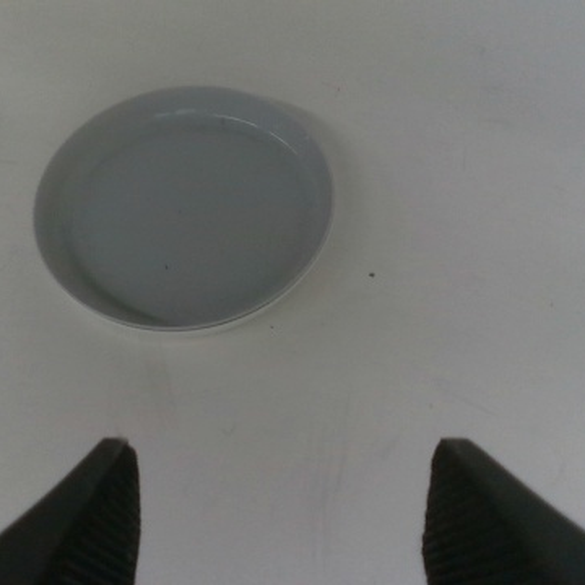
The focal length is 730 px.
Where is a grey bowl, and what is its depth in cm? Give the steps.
Location: (184, 208)
Edges: (36, 208), (332, 208)
Span in pixels = 332 - 36 = 296 px
Actual span ≈ 18.3 cm
Depth = focal length × actual span / span in pixels = 730 × 18.3 / 296 = 45.1 cm
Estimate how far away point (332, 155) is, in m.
0.48
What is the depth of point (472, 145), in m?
0.47
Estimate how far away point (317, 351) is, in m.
0.41
